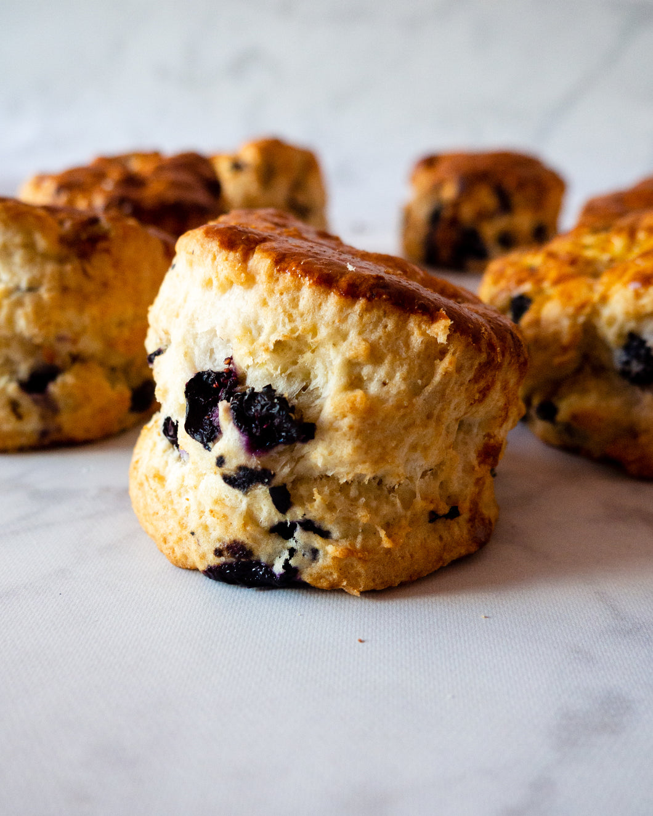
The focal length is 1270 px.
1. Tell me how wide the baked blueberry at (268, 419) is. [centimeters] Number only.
1.5
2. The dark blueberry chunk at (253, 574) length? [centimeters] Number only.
1.7
